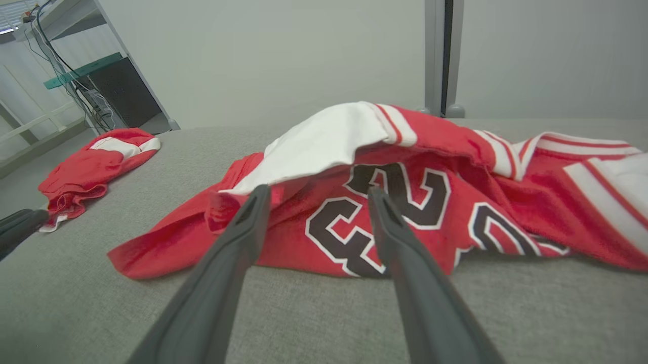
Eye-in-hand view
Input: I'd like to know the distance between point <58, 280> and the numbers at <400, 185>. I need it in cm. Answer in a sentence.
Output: Taking depth into account, point <58, 280> and the numbers at <400, 185> are 32.4 cm apart.
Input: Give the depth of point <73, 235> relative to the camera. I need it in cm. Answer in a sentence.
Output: The camera sees point <73, 235> at a depth of 27.7 cm.
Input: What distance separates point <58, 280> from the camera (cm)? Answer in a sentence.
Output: The distance from the camera to point <58, 280> is 22.3 cm.
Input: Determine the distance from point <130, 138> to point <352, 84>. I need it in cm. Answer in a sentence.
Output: Taking depth into account, point <130, 138> and point <352, 84> are 48.8 cm apart.
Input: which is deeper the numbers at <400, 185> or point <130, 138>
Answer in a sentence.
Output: Of the numbers at <400, 185> and point <130, 138>, the more distant from the viewpoint is point <130, 138>.
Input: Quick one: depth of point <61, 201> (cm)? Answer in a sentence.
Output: From the lens, point <61, 201> is about 31.4 cm away.
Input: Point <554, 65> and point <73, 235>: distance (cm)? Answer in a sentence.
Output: The distance of point <554, 65> from point <73, 235> is about 78.6 cm.
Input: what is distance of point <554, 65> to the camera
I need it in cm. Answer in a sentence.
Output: Point <554, 65> sits 43.5 cm from the camera.
